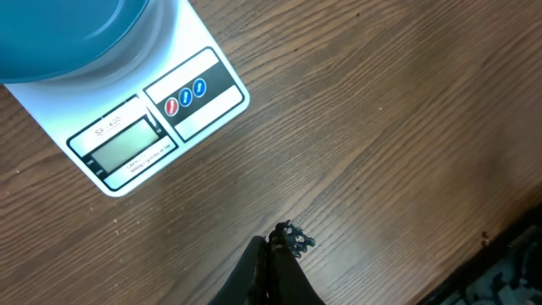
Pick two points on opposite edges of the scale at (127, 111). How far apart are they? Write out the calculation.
Actual span ≈ 15.1 cm
Edge pixels: (58, 145), (213, 39)
Span in the image = √((213 − 58)² + (145 − 39)²) = 188 px
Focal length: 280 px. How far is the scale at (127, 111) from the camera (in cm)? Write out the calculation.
Distance = focal length × actual span ÷ span in the image = 280 × 15.1 ÷ 188 = 22.5 cm
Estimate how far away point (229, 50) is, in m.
0.257
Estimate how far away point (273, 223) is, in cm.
28.2
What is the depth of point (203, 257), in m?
0.270
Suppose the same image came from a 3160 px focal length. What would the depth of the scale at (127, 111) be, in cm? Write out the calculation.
Distance = focal length × actual span ÷ span in the image = 3160 × 15.1 ÷ 188 = 253.8 cm
